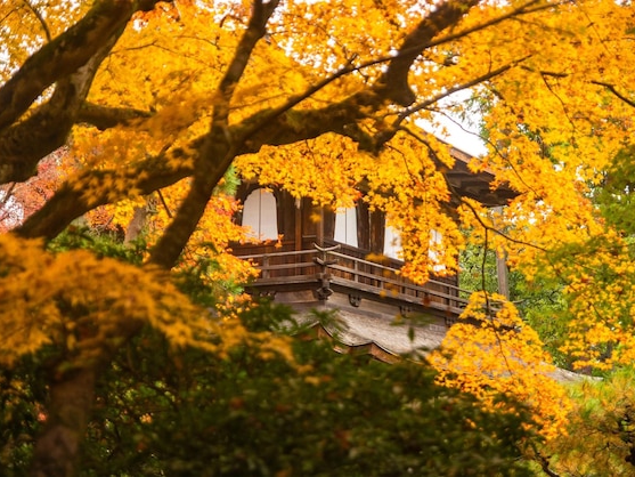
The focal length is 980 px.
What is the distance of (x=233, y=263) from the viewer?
17155 mm

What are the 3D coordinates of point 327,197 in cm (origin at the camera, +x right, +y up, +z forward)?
(18, 70, 1694)

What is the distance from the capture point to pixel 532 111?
13.3 meters

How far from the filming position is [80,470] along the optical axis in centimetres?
712

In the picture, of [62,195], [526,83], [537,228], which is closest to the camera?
[62,195]

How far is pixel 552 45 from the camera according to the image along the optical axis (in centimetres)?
1046

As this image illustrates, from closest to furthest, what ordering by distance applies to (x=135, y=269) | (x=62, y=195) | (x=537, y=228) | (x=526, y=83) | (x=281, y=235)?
(x=135, y=269), (x=62, y=195), (x=526, y=83), (x=537, y=228), (x=281, y=235)

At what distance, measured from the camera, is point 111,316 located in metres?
6.59

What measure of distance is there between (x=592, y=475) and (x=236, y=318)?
24.5ft

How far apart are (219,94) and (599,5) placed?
4843 mm

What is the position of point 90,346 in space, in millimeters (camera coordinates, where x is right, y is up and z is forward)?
(-1574, -747, 6773)

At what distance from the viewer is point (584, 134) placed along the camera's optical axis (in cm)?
1343

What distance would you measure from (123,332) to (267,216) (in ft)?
53.4

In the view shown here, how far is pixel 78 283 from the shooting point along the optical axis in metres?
6.21

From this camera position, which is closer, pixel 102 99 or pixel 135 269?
pixel 135 269

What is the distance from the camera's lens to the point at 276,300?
72.3ft

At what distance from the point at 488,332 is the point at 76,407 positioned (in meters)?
8.88

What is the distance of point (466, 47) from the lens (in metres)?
11.5

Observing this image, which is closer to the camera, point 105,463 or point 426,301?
point 105,463

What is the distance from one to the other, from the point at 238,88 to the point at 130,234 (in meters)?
9.55

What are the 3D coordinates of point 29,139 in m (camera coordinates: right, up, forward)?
(-2.85, 0.98, 9.65)

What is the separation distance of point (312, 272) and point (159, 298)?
15.5 m

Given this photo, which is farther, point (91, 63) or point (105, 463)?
point (91, 63)
